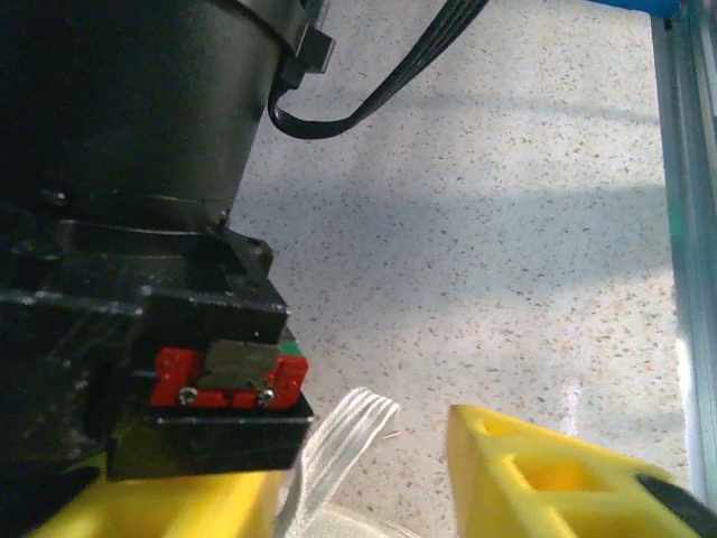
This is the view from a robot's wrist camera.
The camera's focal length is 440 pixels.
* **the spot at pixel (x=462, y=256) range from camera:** 0.285 m
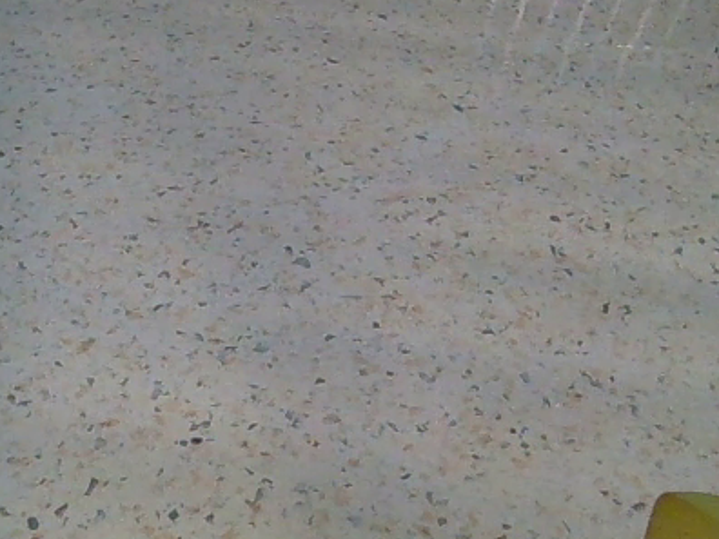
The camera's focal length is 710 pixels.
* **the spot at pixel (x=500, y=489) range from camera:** 0.184 m
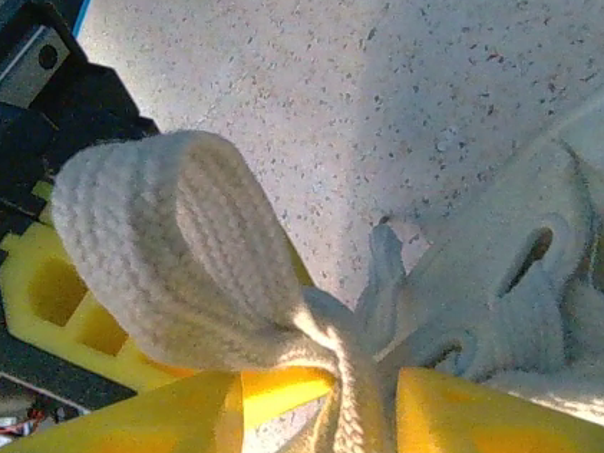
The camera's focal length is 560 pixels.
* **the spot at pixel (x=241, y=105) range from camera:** 0.303 m
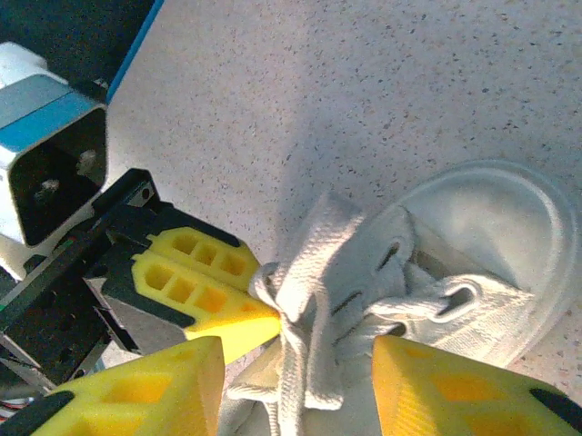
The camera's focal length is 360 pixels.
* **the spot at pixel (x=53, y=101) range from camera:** 0.109 m
